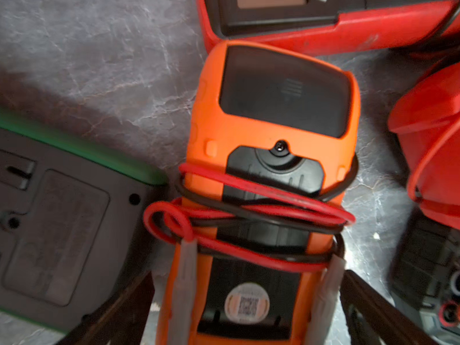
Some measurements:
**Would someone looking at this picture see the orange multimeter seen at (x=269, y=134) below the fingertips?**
No.

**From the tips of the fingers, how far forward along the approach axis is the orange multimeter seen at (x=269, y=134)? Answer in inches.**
The remaining forward travel before the fingers are even with the orange multimeter seen at (x=269, y=134) is 0.5 in.

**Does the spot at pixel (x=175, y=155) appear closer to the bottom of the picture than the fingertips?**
No.

